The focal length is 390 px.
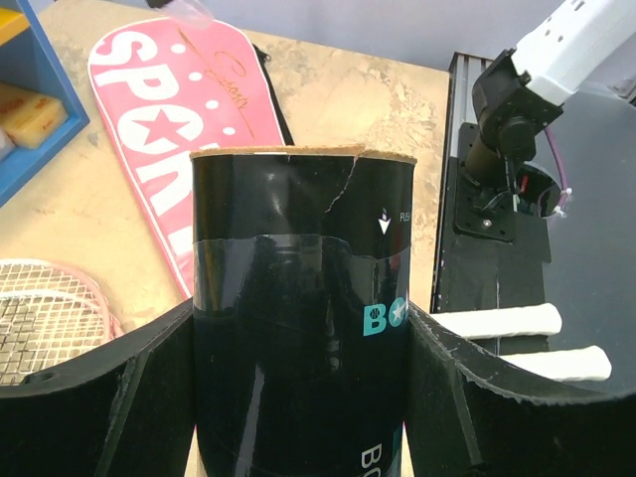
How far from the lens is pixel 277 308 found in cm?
9.3

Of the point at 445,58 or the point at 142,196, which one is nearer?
the point at 142,196

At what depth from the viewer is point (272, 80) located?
593 millimetres

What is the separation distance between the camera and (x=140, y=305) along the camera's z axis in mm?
376

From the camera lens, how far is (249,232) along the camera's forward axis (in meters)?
0.09

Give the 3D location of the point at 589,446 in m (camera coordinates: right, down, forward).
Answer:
(0.031, 0.024, 0.045)

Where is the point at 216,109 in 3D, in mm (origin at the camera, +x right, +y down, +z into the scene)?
(-148, -180, 526)

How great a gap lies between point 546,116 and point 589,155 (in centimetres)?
22.6

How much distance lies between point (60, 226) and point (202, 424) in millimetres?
405

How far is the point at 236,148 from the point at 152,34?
641 millimetres

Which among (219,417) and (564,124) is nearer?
(219,417)

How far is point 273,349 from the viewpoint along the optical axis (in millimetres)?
94

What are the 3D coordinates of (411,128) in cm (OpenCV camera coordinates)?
(12.7, -16.4, 56.0)

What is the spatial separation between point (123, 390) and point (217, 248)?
0.04 metres

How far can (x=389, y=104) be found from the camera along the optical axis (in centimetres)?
58.8

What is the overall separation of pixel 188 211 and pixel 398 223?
35.7 centimetres

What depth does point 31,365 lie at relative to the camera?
327 millimetres

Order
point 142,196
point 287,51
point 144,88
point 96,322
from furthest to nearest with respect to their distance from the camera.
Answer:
point 287,51 > point 144,88 > point 142,196 > point 96,322

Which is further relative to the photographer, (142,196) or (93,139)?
(93,139)

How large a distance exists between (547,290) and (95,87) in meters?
0.61

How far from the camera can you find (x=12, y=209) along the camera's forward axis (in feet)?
1.40

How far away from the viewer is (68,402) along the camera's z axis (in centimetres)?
6.1

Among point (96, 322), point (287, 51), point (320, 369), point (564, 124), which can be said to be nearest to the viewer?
point (320, 369)
